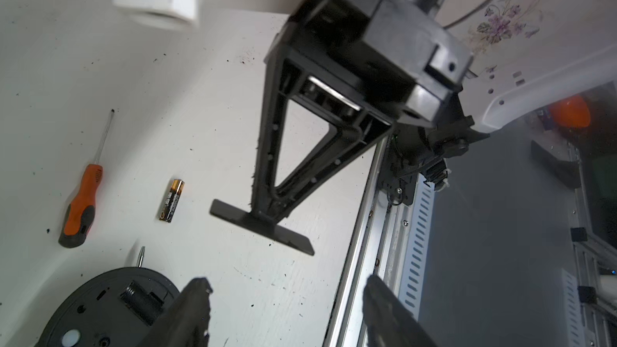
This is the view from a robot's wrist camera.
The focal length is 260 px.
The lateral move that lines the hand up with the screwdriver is 22.1 centimetres to the left.
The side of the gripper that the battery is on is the left.
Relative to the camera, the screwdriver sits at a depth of 28.2 centimetres.
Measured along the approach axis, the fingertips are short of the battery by 19.5 centimetres.
